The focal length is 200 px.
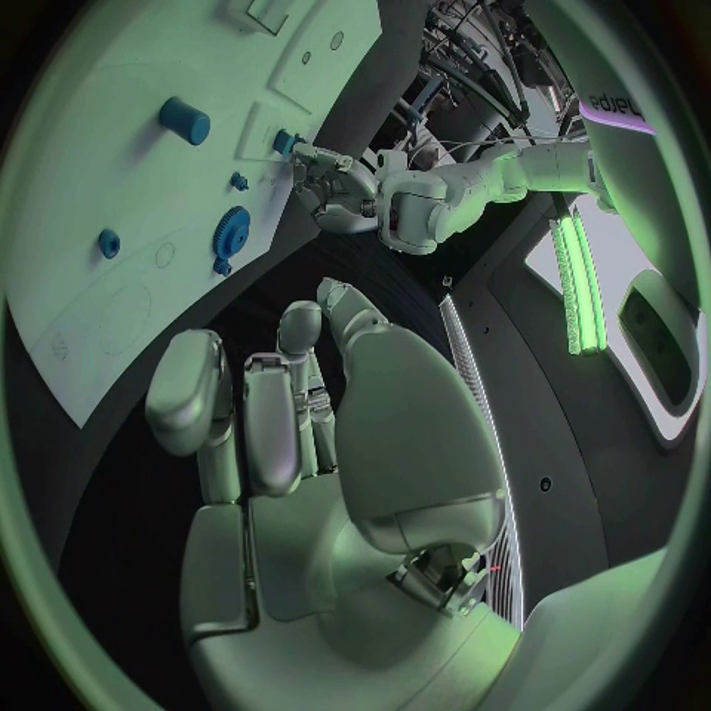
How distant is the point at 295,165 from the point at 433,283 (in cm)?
310.2

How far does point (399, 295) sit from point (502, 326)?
111.9cm

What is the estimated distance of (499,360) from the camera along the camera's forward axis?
5.020ft

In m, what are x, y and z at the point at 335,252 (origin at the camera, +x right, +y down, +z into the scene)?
(-0.112, -0.689, 1.577)

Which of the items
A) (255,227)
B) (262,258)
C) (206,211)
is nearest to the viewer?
(206,211)

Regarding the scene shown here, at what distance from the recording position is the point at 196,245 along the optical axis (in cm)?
16.9

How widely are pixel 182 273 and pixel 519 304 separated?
235.8cm

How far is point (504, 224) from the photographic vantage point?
2.090 meters

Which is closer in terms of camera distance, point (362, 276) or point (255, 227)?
point (255, 227)

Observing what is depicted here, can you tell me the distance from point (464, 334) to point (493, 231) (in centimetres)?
140.3

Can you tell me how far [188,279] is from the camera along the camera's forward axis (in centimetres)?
18.6

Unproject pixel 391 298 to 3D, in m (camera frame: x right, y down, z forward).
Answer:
(0.419, -0.449, 1.895)

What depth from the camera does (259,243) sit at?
12.72 inches

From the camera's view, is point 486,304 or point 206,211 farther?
point 486,304

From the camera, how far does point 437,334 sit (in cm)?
229.1

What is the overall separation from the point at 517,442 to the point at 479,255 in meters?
2.200

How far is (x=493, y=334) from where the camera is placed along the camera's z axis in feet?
5.598

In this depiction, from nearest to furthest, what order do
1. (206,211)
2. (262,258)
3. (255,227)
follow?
(206,211) → (255,227) → (262,258)

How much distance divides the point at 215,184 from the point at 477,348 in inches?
87.99

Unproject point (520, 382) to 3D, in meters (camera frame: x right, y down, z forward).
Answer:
(1.399, 0.177, 1.268)

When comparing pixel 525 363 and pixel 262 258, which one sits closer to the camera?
pixel 262 258

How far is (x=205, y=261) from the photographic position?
200mm

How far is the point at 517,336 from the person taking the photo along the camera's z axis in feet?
4.742
